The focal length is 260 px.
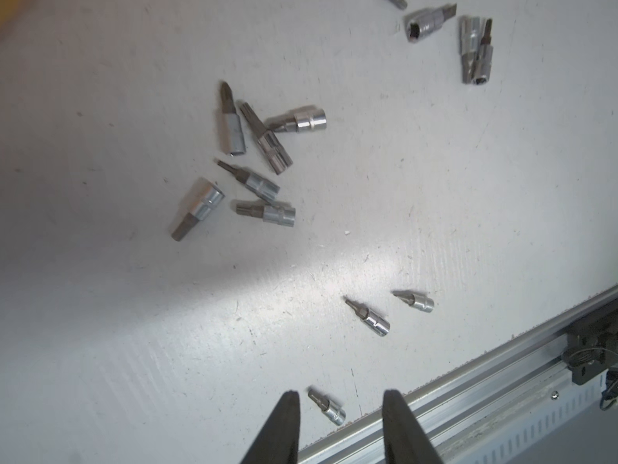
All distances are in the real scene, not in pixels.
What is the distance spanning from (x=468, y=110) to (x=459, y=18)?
0.185 ft

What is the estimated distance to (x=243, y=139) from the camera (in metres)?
0.149

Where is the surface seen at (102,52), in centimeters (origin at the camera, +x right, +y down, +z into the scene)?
(-9.7, -7.9, 13.0)

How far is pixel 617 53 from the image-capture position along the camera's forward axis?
23.1 centimetres

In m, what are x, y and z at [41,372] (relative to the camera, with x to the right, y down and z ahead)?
(-0.141, 0.069, 0.142)

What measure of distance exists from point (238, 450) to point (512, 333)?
0.852 feet

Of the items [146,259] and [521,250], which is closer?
[146,259]

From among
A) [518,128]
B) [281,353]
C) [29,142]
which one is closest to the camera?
[29,142]

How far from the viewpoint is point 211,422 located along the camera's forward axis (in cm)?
17.4

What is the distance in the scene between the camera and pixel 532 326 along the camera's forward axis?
252 mm

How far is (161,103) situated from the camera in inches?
5.50

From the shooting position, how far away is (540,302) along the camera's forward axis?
9.85 inches

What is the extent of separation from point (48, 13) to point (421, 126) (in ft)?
0.669

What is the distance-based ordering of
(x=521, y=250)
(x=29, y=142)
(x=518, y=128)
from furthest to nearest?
(x=521, y=250), (x=518, y=128), (x=29, y=142)

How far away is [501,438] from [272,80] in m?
0.366

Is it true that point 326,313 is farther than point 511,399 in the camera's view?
No

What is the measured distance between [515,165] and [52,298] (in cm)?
32.4

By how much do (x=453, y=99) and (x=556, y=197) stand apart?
0.475 feet

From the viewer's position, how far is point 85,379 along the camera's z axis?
0.148 meters

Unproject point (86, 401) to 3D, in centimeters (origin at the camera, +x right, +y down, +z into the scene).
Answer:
(-12.5, 8.9, 15.0)

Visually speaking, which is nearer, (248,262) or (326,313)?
(248,262)

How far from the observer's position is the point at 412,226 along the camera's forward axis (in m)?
0.195

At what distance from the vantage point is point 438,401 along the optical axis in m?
0.225
